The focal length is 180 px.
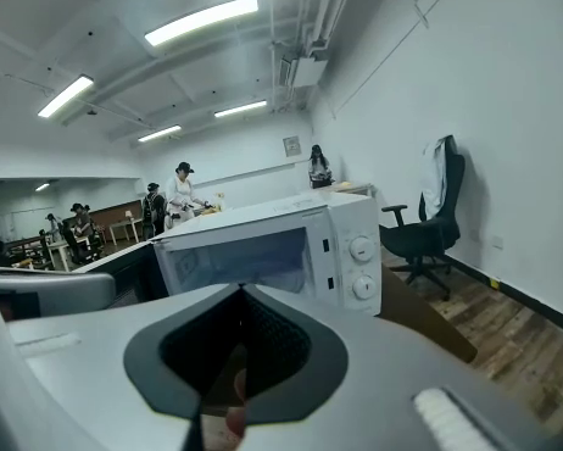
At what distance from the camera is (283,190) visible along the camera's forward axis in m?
5.276

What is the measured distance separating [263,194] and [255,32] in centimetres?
392.5

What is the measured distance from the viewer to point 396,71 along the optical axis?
58.75 inches

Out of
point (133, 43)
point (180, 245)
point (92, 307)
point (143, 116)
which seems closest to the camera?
point (92, 307)

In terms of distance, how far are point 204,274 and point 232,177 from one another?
16.167 ft

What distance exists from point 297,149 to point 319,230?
5.181 meters

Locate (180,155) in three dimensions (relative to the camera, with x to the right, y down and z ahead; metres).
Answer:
(-3.006, -2.088, 4.774)

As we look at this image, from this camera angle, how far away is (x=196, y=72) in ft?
8.463

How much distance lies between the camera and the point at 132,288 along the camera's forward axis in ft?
0.834

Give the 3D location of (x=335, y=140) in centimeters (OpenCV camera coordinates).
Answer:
(120.8, -175.8, 370.7)

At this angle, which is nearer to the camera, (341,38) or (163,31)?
(163,31)

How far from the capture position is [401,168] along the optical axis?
2097 mm

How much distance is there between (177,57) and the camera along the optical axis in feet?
6.569

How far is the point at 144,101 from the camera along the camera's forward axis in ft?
9.378

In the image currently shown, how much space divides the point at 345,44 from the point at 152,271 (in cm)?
351.7

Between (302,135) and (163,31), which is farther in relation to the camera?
(302,135)

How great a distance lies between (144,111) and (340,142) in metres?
4.733

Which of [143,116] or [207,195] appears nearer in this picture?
[143,116]

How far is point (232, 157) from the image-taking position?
4.942 metres

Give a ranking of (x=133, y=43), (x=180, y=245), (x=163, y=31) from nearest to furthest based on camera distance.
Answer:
1. (x=180, y=245)
2. (x=163, y=31)
3. (x=133, y=43)

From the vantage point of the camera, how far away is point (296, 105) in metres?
4.704

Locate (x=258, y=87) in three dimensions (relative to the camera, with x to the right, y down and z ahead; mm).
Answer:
(-425, -3285, 3668)

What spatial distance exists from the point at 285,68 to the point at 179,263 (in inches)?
140.72
